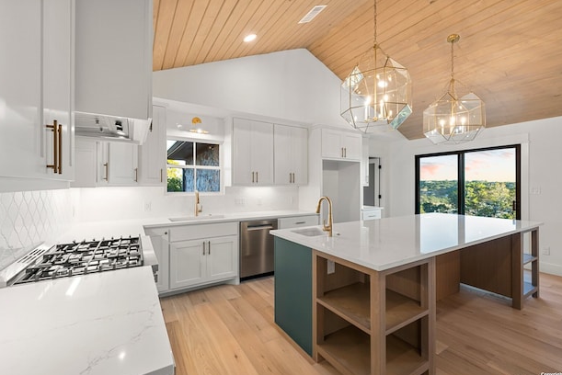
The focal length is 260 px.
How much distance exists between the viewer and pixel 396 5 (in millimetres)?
2976

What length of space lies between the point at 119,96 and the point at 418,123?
508cm

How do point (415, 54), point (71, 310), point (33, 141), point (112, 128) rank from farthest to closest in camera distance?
1. point (415, 54)
2. point (112, 128)
3. point (71, 310)
4. point (33, 141)

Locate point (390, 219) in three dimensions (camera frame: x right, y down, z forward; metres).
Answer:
(1.33, 0.39, 3.11)

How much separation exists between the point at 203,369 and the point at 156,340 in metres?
1.48

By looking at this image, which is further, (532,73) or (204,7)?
(532,73)

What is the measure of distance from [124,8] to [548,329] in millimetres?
4086

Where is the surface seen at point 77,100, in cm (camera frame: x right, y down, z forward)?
(-96, -41, 124)

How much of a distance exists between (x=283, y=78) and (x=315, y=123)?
2.80 ft

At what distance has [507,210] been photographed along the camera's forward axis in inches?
170

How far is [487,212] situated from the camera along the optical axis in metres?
4.60

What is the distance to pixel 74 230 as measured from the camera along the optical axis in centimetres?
249

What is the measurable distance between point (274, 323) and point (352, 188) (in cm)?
294

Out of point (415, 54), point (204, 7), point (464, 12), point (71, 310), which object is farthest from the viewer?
point (415, 54)

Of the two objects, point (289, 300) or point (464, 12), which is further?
point (464, 12)

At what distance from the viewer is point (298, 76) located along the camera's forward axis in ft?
13.5

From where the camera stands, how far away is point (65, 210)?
239 cm

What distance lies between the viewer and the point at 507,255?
2.88 m

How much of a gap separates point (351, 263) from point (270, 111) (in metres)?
2.73

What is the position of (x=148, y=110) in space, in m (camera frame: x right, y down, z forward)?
(-0.71, -0.41, 1.39)

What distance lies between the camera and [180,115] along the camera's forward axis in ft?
11.9

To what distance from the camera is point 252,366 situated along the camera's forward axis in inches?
75.9

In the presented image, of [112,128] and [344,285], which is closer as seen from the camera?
[112,128]
